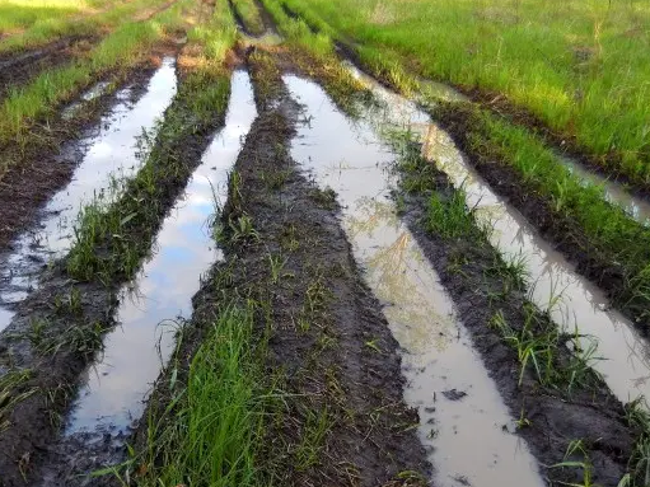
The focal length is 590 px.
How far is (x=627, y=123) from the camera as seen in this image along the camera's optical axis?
7.28m

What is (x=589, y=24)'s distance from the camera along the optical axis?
13.4 m

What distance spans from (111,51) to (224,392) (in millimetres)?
11941

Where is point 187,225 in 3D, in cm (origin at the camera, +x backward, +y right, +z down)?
(-568, -134, -17)

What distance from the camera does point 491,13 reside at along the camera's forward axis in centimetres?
1556

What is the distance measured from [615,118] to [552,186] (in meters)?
2.19

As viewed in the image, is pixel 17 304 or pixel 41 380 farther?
pixel 17 304

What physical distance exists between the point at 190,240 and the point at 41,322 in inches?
72.5

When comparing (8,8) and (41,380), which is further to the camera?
(8,8)

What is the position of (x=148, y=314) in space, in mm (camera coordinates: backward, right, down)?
(-4242, -1292, 521)

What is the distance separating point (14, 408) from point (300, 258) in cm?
244

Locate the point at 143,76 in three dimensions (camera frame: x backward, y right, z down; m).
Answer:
(-11.72, -3.64, -3.31)

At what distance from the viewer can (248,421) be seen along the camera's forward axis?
2.82 meters

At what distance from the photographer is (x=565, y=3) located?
662 inches

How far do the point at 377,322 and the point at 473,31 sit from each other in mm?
11276

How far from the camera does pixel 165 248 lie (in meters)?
5.23

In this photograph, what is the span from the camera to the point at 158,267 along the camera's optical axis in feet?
16.1

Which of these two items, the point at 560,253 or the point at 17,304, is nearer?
the point at 17,304

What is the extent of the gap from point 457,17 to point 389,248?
40.7ft

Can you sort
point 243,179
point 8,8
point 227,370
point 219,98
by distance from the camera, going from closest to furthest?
point 227,370
point 243,179
point 219,98
point 8,8

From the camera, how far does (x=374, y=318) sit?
423 centimetres

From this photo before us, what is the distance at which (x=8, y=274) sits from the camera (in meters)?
4.51

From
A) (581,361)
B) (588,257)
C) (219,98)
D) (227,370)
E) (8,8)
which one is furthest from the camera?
(8,8)
